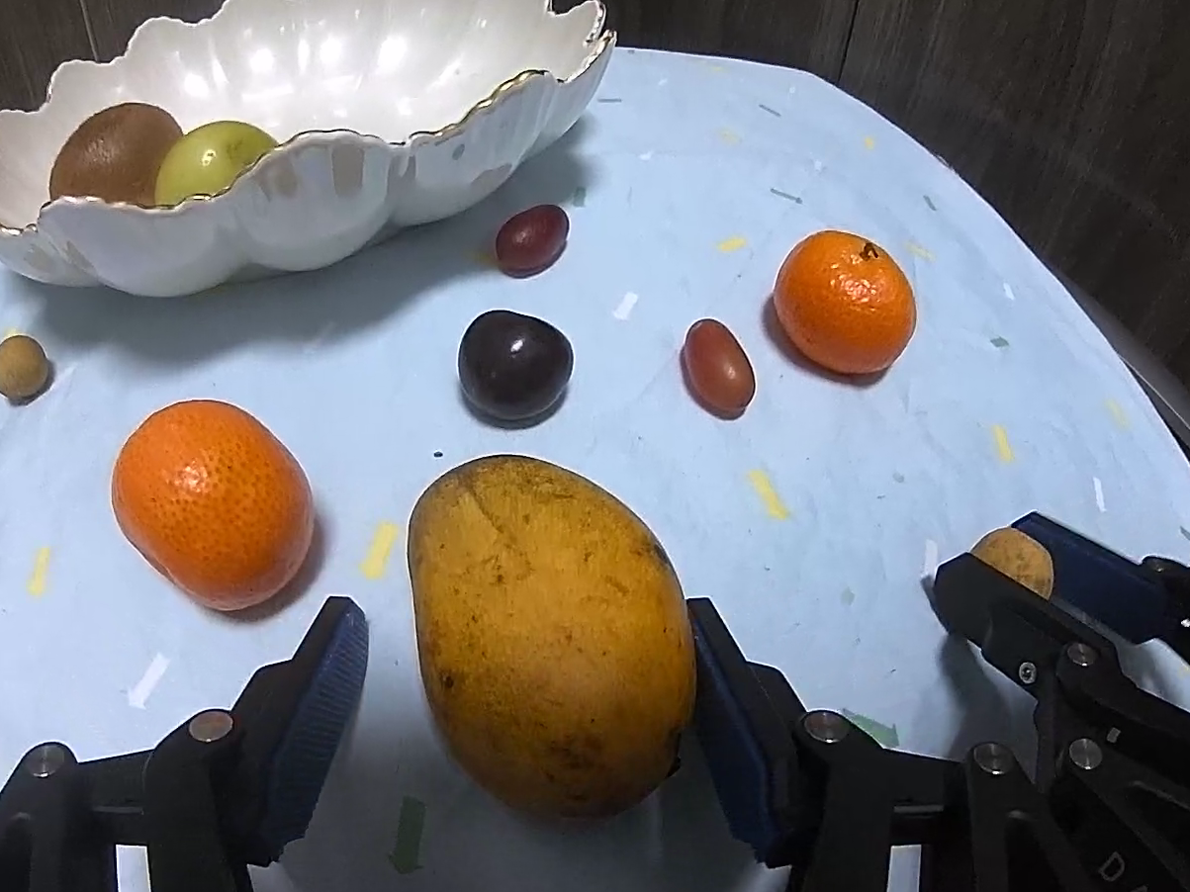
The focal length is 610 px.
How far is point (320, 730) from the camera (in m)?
0.089
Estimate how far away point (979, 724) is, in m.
0.102
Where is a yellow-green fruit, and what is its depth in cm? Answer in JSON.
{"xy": [554, 635], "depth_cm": 8.9}
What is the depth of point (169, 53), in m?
0.249
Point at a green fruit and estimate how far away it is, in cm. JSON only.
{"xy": [214, 152], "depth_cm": 15.8}
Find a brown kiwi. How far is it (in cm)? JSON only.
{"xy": [109, 157], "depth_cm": 16.9}
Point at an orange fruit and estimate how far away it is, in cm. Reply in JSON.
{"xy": [208, 491], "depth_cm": 10.1}
